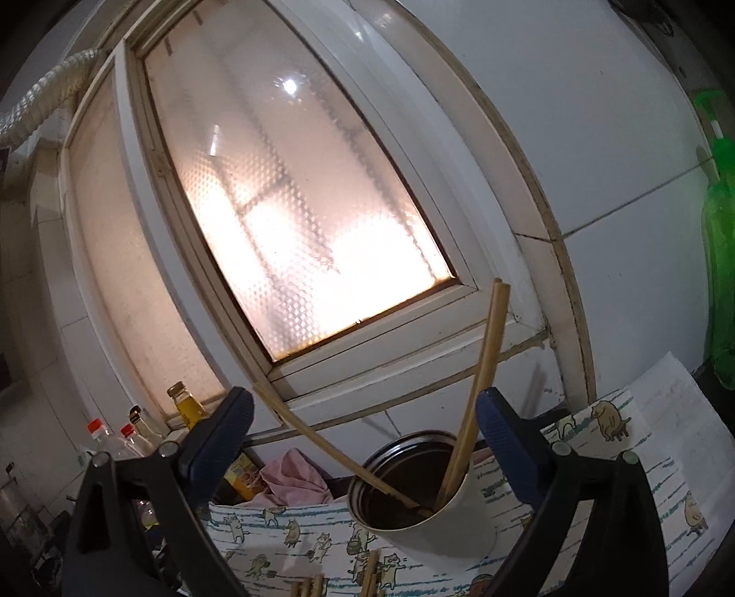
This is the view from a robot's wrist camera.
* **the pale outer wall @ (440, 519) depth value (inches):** 4.8
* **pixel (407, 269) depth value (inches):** 14.5
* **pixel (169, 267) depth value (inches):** 12.9
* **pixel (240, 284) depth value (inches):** 16.9
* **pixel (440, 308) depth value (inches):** 13.5
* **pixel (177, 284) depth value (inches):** 13.1
